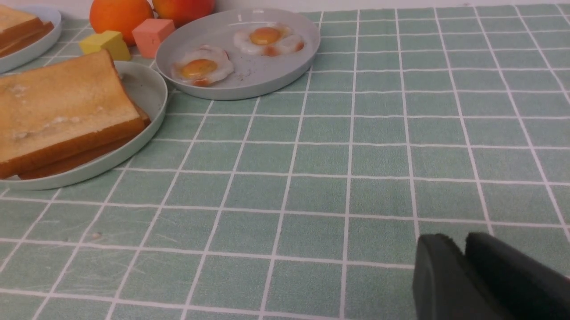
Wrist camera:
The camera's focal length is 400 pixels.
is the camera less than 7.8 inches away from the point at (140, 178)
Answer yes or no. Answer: no
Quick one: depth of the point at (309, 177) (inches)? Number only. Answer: 12.7
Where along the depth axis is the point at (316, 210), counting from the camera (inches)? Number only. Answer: 11.7
